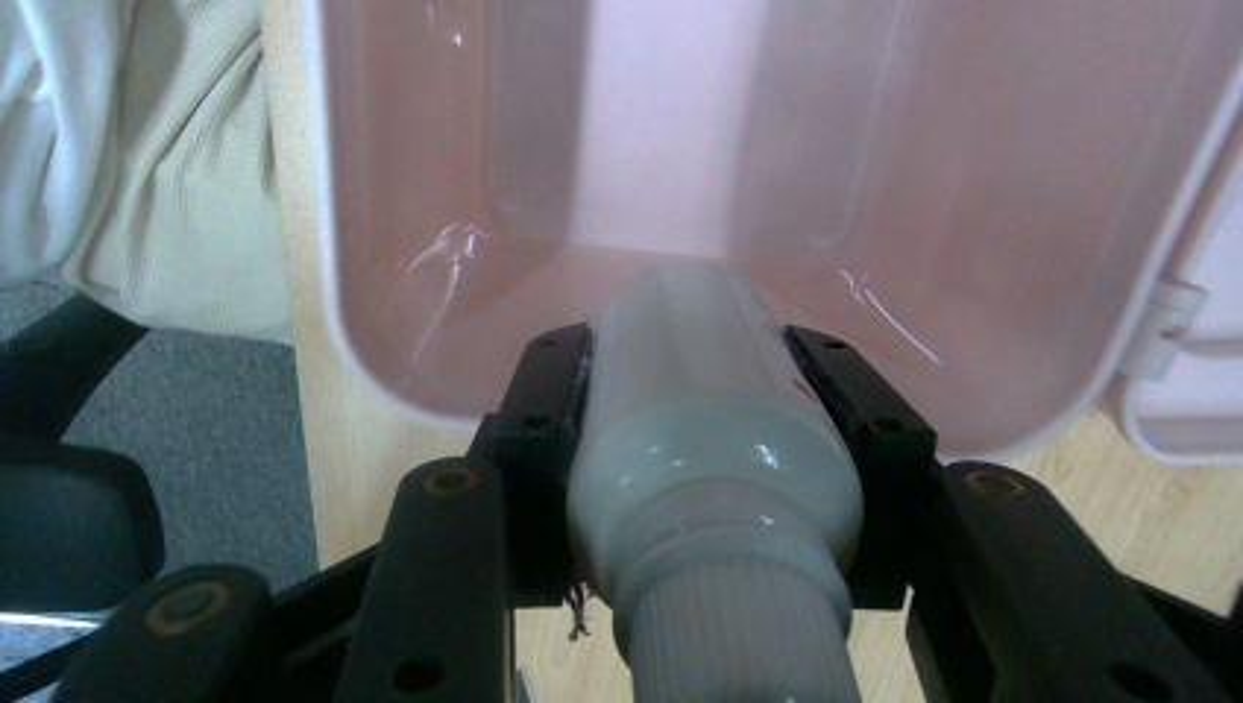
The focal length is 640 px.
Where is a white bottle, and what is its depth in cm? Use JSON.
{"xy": [713, 508], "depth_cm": 6.4}
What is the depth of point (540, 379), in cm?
8.9
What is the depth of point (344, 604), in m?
0.068
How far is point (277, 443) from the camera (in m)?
0.937
